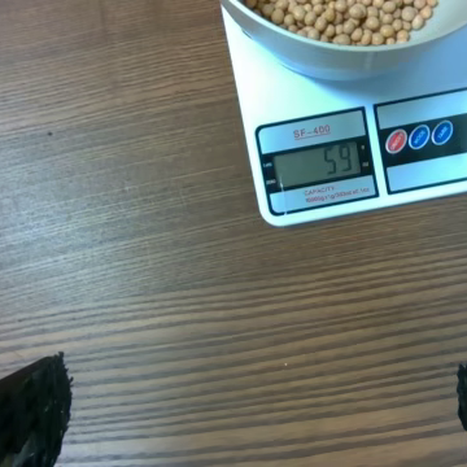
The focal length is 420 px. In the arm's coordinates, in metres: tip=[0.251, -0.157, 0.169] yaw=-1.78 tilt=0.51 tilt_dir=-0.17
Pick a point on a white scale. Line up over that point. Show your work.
White scale: at (382, 142)
Going straight down, the gripper lands at: (278, 302)
Gap right in the image ~ 0.062 m
Gap up in the image ~ 0.100 m
Image right, in the arm's axes = (cos(yaw), sin(yaw)) = (cos(-1.78), sin(-1.78)) = (-0.208, -0.978)
Image up, in the arm's axes = (-sin(yaw), cos(yaw)) = (0.978, -0.208)
Move = gap right * image right + gap up * image up = 0.062 * (-0.208, -0.978) + 0.100 * (0.978, -0.208) = (0.085, -0.081) m
Target = tip + move = (0.251, -0.157) + (0.085, -0.081) = (0.336, -0.238) m
Length of the move = sqrt(0.085**2 + (-0.081)**2) = 0.117 m
Lined up already (within 0.02 m)? 0.117 >= 0.02, so no
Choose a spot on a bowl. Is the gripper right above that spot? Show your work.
Bowl: at (323, 60)
Going straight down, the gripper lands at: (278, 302)
Gap right in the image ~ 0.020 m
Gap up in the image ~ 0.119 m
Image right, in the arm's axes = (cos(yaw), sin(yaw)) = (cos(-1.78), sin(-1.78)) = (-0.208, -0.978)
Image up, in the arm's axes = (-sin(yaw), cos(yaw)) = (0.978, -0.208)
Move = gap right * image right + gap up * image up = 0.020 * (-0.208, -0.978) + 0.119 * (0.978, -0.208) = (0.112, -0.044) m
Target = tip + move = (0.251, -0.157) + (0.112, -0.044) = (0.363, -0.201) m
Length of the move = sqrt(0.112**2 + (-0.044)**2) = 0.120 m
Lined up (within 0.02 m)? 0.120 >= 0.02, so no
